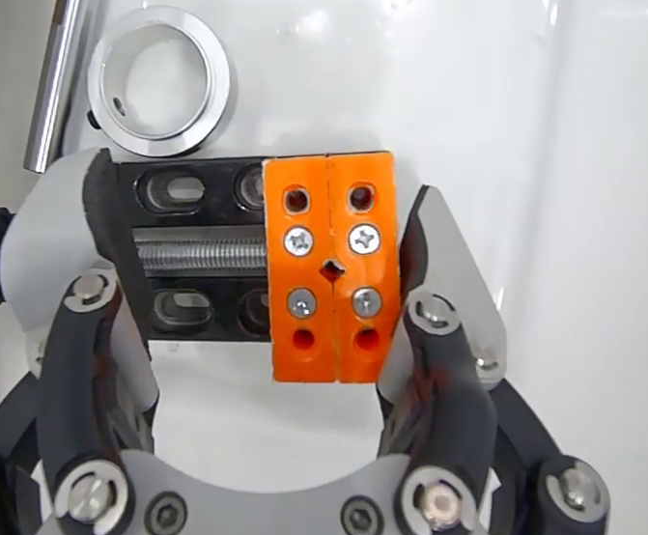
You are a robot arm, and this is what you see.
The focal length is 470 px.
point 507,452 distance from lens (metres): 0.09
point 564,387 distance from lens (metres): 0.17
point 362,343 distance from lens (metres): 0.12
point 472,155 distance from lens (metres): 0.16
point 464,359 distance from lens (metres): 0.09
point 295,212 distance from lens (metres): 0.11
